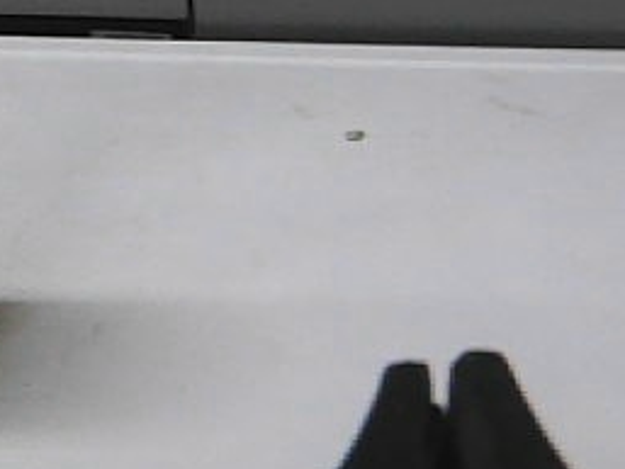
Q: distance from camera to point 511,317? Tell me briefly.
A: Depth: 405 millimetres.
Q: How far back from the lens is point 210,3? Tell me briefly.
A: Close to 587 millimetres.
Q: Can you measure point 210,3 to point 400,198? Tell me briefly.
A: About 176 millimetres.
Q: Between point 409,137 and point 40,428, which is at greater depth? Tell me briefly.
A: My answer is point 409,137.
Q: does the camera sit more than 300 millimetres from point 400,198
True or false?
A: true
Q: What's the z-distance of point 397,278 from the camera? Tell me briefly.
A: I'd estimate 426 millimetres.
